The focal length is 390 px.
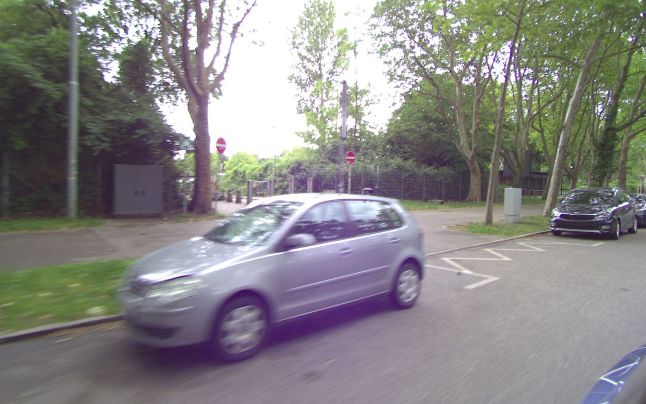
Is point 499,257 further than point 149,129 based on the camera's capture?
No

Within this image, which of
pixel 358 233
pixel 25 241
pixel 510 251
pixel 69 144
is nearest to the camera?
pixel 358 233

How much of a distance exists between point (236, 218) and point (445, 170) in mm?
25856

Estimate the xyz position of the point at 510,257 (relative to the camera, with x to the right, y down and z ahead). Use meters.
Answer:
(4.08, 1.14, 8.76)

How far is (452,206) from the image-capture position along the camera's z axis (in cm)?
2327

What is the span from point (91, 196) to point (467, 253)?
1197 centimetres

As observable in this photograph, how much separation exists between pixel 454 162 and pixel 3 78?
31.3m

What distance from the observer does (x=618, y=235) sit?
12.6 meters

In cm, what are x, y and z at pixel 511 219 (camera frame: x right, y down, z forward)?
(779, 67, 1656)

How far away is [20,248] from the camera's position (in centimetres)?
743

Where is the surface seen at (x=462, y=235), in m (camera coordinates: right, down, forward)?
(4.20, 0.96, 11.96)

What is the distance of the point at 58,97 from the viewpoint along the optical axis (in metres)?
11.3

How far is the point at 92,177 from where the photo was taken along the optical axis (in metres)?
12.4

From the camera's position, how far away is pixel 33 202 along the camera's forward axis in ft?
38.8

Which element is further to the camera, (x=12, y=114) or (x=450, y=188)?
(x=450, y=188)

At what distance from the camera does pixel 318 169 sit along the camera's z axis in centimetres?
2630

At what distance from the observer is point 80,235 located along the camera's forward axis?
8868 mm

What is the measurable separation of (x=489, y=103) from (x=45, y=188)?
3855 centimetres

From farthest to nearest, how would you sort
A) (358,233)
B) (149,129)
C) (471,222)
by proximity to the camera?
1. (471,222)
2. (149,129)
3. (358,233)

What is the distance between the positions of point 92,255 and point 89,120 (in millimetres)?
6573

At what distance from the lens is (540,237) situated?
12136 millimetres

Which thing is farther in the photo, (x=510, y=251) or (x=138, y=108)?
(x=138, y=108)

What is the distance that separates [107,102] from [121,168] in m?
3.40
